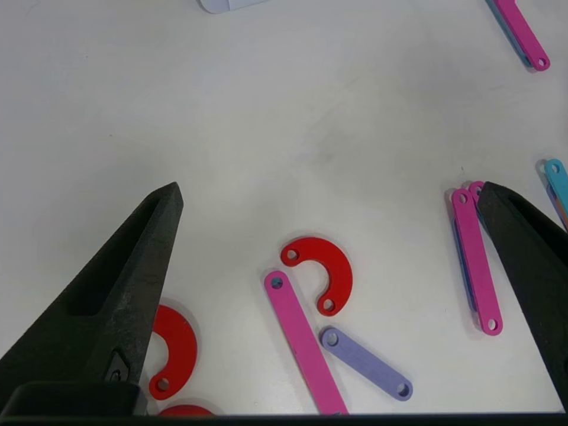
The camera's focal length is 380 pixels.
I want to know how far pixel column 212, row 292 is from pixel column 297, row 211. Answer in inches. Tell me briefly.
Straight-line distance, pixel column 212, row 292 to pixel column 297, row 211: 4 in.
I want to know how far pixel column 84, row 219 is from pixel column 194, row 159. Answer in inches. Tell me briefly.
Straight-line distance, pixel column 84, row 219 to pixel column 194, row 159: 4 in.
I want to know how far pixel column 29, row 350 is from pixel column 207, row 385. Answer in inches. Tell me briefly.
Straight-line distance, pixel column 29, row 350 to pixel column 207, row 385: 10 in.
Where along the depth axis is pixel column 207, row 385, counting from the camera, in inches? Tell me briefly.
Pixel column 207, row 385 has a depth from the camera of 11 in.
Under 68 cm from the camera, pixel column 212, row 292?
yep
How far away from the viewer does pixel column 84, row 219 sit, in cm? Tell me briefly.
Measured from the camera, pixel column 84, row 219 is 30 cm away.
